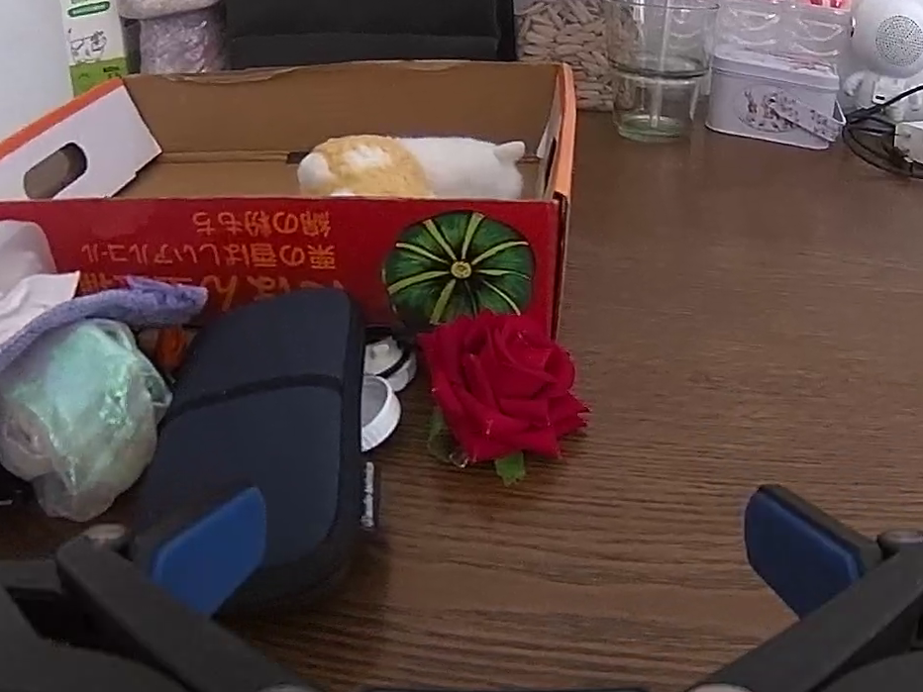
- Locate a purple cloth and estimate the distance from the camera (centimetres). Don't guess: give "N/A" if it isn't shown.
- 40,343, 20.5 cm
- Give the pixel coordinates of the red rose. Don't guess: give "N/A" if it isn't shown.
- 499,386
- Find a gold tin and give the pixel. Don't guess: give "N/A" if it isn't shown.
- N/A
